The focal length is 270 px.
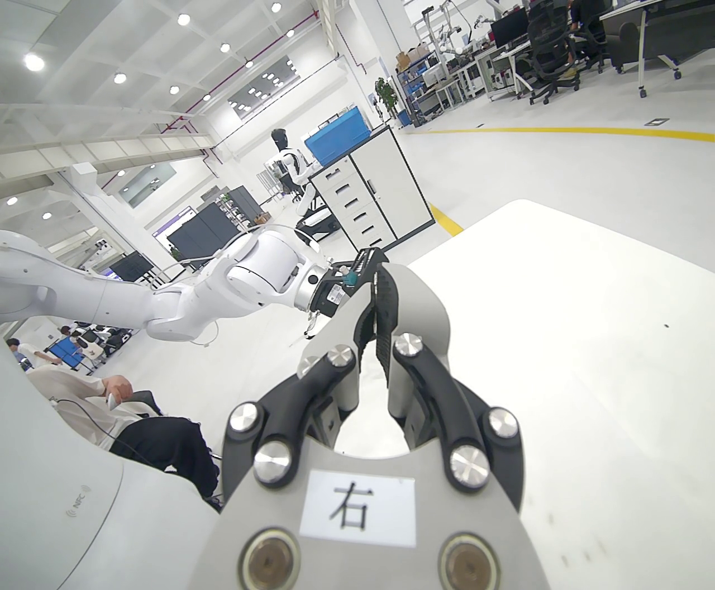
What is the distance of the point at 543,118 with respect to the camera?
2.88m

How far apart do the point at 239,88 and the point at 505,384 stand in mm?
7591

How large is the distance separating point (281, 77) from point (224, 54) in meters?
1.26

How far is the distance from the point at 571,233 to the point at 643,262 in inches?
4.78

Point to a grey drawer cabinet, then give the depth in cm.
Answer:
(381, 189), 229.3 cm

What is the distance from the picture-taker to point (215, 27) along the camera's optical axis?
13.393 feet

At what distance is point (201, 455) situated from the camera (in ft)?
3.71

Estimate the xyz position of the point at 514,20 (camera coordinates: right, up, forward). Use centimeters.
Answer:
(208.5, 360.4, 341.0)

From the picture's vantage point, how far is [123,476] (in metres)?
0.35

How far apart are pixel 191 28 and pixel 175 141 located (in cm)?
266.0

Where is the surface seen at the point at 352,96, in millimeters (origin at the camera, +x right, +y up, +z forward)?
(-234, 4246, 6004)

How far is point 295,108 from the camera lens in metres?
5.92

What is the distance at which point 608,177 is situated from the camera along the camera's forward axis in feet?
5.27

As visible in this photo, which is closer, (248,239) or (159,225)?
(248,239)

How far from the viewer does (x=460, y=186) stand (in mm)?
2825

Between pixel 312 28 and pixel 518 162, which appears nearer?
pixel 518 162

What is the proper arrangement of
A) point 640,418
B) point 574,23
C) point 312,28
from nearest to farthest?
point 640,418 → point 574,23 → point 312,28

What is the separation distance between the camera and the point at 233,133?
5.95 m
